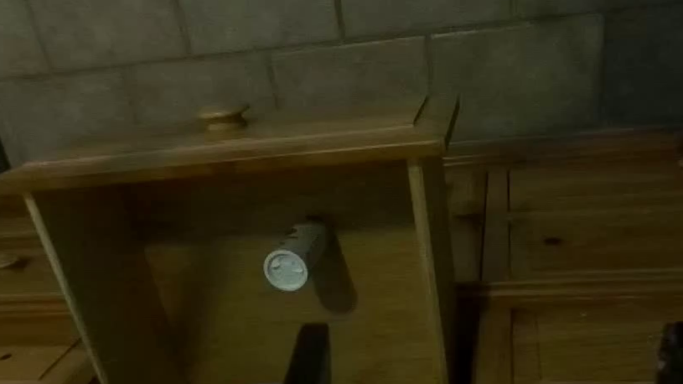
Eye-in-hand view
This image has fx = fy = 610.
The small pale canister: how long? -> 2.9 in
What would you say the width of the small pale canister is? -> 1.5 in
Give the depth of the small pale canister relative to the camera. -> 21.0 in
